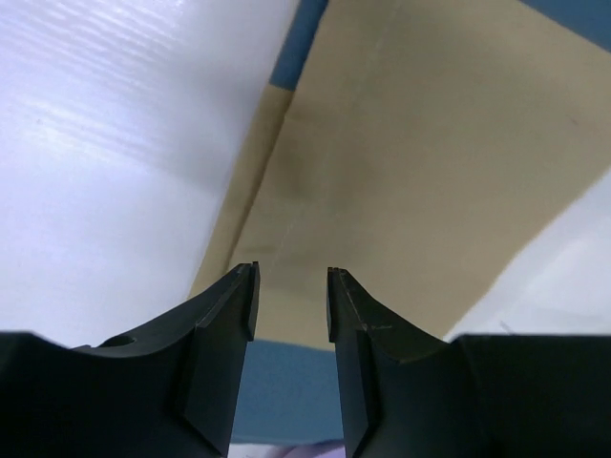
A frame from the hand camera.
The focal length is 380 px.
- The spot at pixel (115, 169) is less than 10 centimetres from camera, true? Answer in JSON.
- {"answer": false}
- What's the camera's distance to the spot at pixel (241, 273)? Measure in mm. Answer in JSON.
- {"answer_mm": 133}
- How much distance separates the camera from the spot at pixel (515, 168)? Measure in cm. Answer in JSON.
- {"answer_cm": 16.9}
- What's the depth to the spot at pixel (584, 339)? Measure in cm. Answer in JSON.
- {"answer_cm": 3.5}
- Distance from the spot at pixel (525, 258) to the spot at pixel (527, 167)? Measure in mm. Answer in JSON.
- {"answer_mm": 63}
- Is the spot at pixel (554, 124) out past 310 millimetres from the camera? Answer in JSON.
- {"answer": false}
